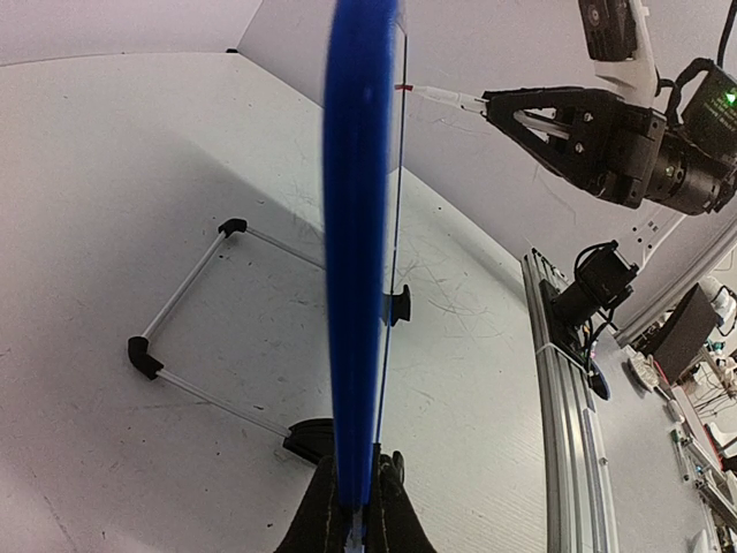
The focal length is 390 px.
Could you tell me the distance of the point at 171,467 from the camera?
165 millimetres

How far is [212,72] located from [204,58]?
0.208 ft

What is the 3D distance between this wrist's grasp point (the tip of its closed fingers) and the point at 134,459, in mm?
134

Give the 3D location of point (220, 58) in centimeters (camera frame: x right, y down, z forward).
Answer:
(-25.9, -39.6, 63.2)

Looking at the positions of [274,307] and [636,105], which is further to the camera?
[274,307]

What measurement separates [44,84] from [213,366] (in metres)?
0.37

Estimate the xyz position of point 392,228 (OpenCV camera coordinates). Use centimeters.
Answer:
(4.2, -5.2, 49.7)

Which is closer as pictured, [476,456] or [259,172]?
[476,456]

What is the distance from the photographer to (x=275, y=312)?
0.28 metres

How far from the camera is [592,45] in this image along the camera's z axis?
0.677 ft

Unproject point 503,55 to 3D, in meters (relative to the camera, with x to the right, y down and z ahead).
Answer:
(0.265, -0.390, 0.612)

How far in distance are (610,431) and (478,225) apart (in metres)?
0.46

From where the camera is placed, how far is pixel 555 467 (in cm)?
32.1

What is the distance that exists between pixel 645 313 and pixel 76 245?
994 mm

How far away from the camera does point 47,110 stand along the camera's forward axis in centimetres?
27.8

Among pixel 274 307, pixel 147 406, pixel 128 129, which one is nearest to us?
pixel 147 406

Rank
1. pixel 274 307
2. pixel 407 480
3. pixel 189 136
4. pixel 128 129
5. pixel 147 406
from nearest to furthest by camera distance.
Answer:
pixel 147 406, pixel 407 480, pixel 274 307, pixel 128 129, pixel 189 136

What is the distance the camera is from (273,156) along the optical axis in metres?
0.46

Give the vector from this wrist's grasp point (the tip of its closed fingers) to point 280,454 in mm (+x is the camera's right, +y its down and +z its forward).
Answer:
(-45, 55, 112)

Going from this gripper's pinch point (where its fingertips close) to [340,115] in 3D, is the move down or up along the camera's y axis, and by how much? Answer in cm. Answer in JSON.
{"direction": "up", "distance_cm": 6.9}

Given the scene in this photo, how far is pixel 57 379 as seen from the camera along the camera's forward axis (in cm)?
15.6

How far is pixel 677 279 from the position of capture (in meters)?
0.68

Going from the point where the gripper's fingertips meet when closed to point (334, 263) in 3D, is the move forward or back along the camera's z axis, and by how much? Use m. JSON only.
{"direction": "back", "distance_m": 0.046}

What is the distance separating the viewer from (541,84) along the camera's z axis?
2.008ft

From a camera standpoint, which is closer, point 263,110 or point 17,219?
point 17,219

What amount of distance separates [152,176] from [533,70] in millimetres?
648

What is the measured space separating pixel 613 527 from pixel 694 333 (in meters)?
1.26
